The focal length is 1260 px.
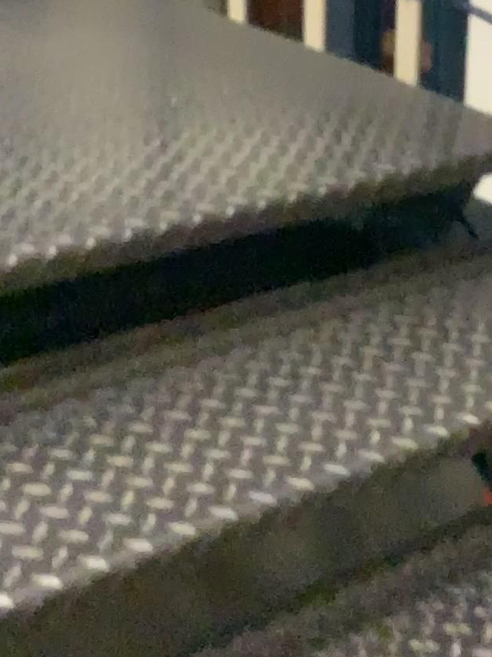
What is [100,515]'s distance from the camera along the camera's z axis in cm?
121

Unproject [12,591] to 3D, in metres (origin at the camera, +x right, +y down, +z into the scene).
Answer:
(-0.20, 0.22, 1.15)

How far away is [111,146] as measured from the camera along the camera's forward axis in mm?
1656

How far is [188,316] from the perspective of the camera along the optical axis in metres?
1.66

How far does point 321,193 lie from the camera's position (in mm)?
1549

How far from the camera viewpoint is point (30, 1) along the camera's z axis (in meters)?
2.51

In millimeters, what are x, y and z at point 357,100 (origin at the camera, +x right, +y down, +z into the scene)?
(163, -336, 1833)

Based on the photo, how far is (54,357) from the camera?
61.8 inches

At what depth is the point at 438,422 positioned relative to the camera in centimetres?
140

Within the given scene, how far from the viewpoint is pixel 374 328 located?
5.21ft

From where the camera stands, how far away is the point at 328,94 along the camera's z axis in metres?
1.86

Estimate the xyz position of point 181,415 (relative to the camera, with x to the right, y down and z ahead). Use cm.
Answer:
(-7, 9, 139)
